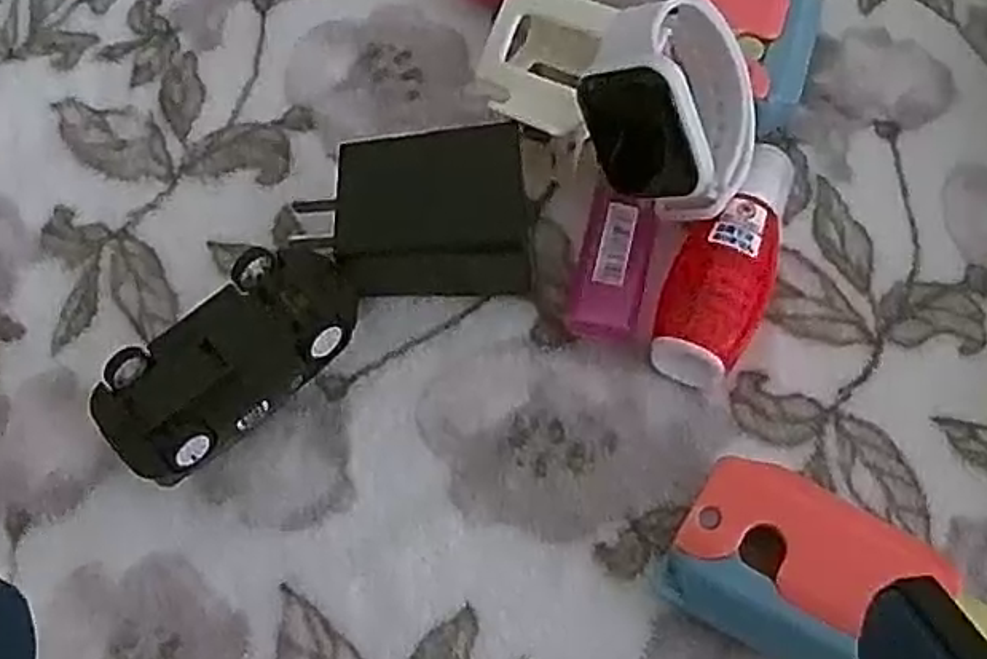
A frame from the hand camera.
If this photo were mirrored by mistake, on which side of the black toy car would the red bottle near (724, 276) appear, left or right?
=> left
If the arm adds an item to the right end of the row formed by the black toy car and the red bottle near (724, 276), which one does it go next to, the red bottle near (724, 276) or the black toy car?
=> the red bottle
